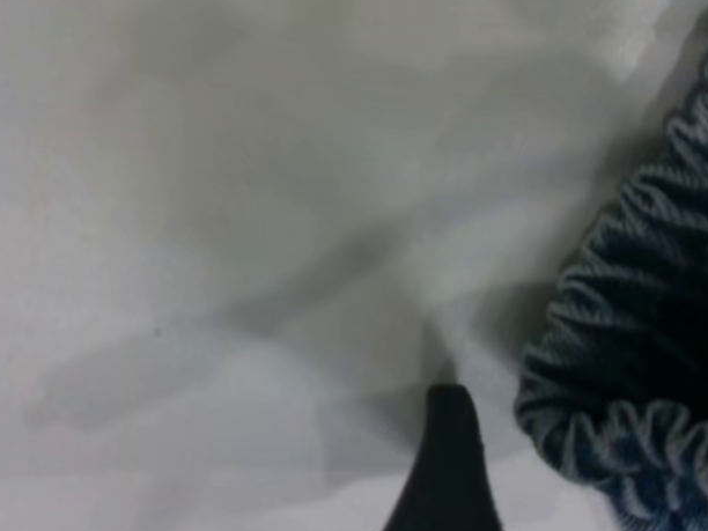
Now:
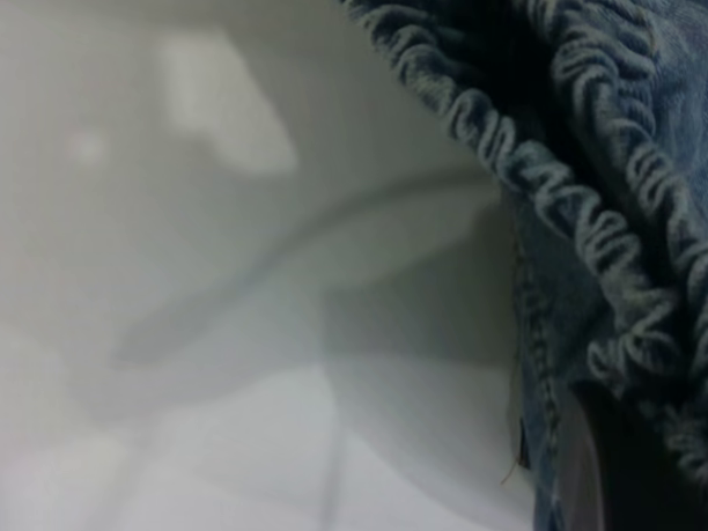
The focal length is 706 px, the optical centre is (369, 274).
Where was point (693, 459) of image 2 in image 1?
on the gripper
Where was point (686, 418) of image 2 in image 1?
on the gripper
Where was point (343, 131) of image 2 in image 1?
out of view
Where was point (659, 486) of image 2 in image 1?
on the gripper
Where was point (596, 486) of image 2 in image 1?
on the gripper
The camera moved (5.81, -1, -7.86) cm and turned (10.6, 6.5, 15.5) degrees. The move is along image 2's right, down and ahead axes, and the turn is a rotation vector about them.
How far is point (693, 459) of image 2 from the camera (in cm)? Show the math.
In image 1: it moves with the camera, so can't triangulate
Estimated depth: about 9.9 cm
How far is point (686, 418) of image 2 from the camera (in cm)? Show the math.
In image 1: it moves with the camera, so can't triangulate
Estimated depth: about 10.9 cm
